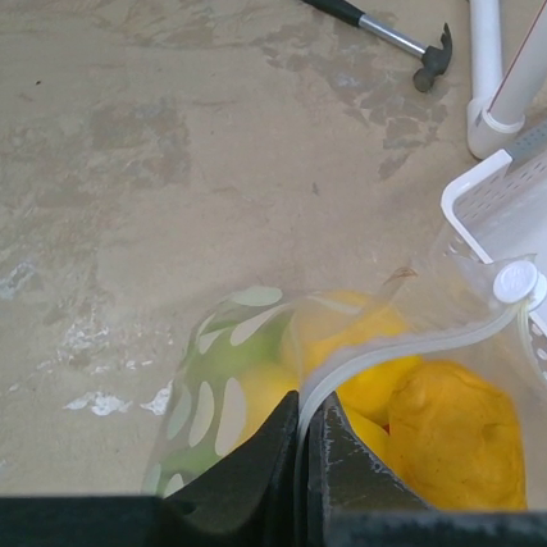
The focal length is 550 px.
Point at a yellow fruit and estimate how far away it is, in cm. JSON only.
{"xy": [455, 431], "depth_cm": 21.5}
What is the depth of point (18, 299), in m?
0.378
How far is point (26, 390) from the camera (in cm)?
36.0
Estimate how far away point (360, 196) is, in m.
0.431
